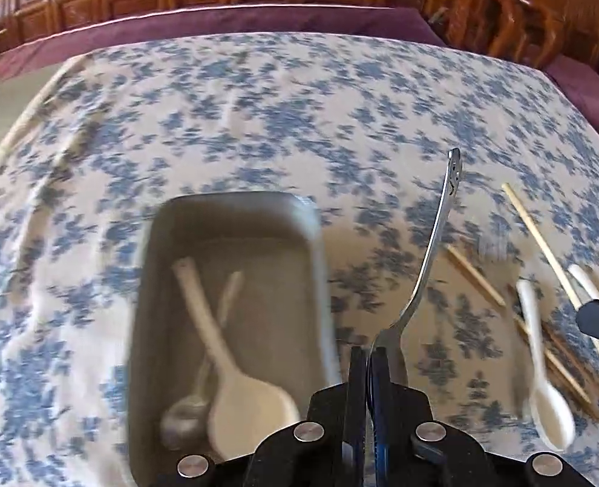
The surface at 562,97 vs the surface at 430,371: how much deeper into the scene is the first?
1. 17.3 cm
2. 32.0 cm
2
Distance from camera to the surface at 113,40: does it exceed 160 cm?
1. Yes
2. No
2
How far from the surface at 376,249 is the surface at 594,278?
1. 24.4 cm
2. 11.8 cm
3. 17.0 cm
1
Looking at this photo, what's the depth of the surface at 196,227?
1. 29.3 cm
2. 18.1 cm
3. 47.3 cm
1
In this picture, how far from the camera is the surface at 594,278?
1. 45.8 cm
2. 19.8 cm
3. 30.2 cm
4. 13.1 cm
3
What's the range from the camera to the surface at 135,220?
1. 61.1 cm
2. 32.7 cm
2
